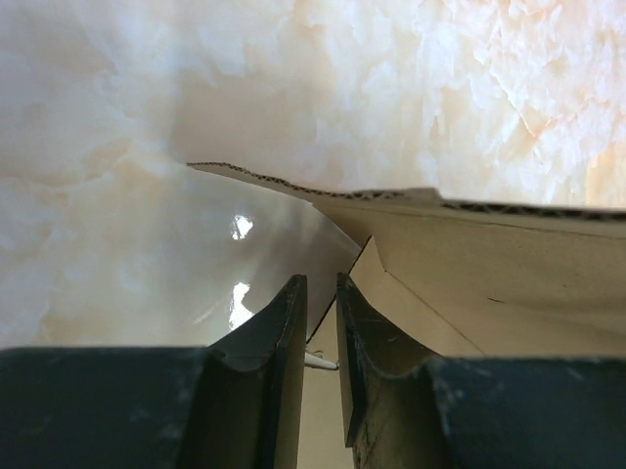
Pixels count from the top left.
At what distance from the camera does point <137, 136> appear?
[A] 0.187 metres [B] 0.132 metres [C] 0.265 metres [D] 0.094 metres
Answer: B
Distance of point <81, 121> from the lens?
[A] 0.123 metres [B] 0.062 metres [C] 0.475 metres [D] 0.241 metres
Answer: A
Check whether the distance from the camera to point <135, 165> exceeds 0.075 metres.
[A] Yes [B] No
Answer: A
